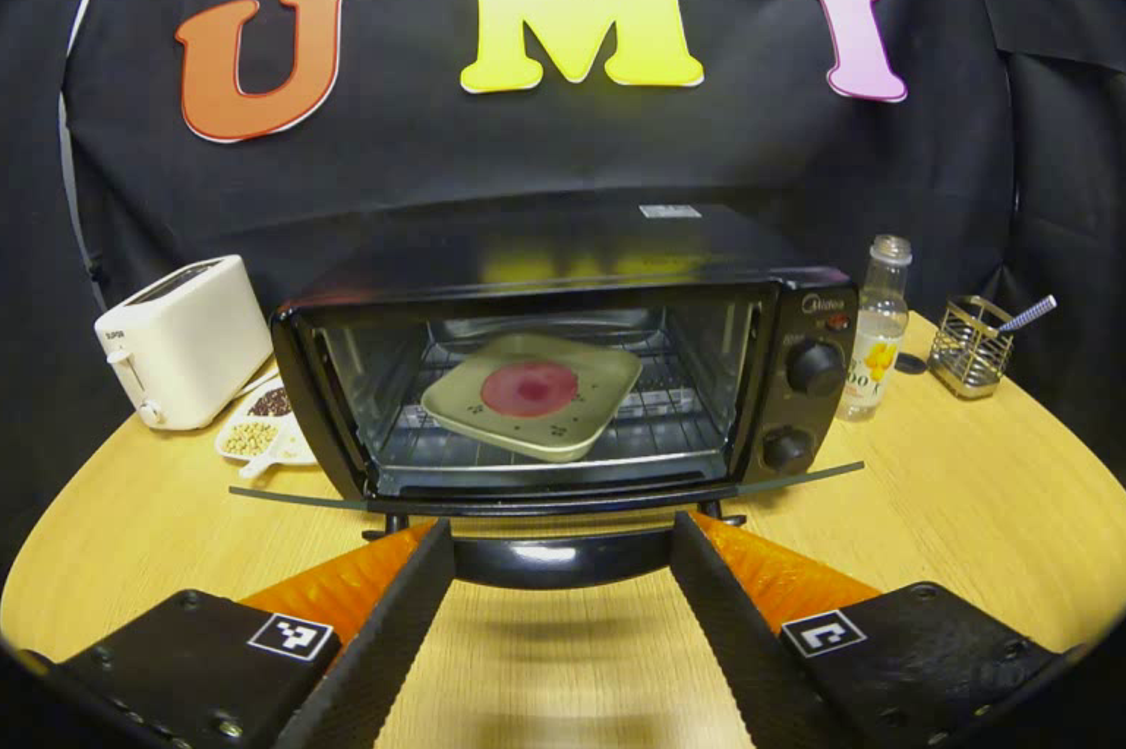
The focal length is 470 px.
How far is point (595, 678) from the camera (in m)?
0.193
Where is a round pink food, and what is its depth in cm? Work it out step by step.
Pixel: (529, 388)
Edges: (482, 389), (577, 389)
Size in pixels = 577 - 482 = 95 px
True size ≈ 7.7 cm
Depth = focal length × true size / size in pixels = 470 × 7.7 / 95 = 38.1 cm
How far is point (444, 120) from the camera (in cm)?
56.8
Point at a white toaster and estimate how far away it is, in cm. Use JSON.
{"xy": [183, 334], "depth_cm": 38.1}
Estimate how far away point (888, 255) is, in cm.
32.9
